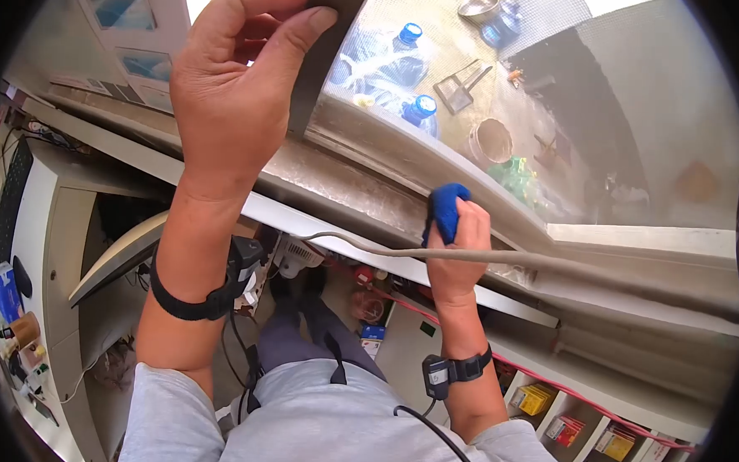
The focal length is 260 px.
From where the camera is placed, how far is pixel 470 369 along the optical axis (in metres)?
0.309

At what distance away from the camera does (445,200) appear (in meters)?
0.324

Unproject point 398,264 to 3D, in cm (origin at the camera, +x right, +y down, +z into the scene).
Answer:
(5.8, 6.8, 51.3)

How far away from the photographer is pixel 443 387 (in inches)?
12.28

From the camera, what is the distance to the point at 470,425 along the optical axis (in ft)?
0.911

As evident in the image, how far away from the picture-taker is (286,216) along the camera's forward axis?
45.4cm

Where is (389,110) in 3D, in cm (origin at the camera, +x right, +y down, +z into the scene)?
(5.4, -31.6, 62.9)

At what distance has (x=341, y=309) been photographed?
137.3 cm

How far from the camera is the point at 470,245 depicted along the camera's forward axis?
29.4 centimetres

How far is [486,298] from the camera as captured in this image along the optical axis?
2.150 ft

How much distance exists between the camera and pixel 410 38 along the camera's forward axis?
597 mm
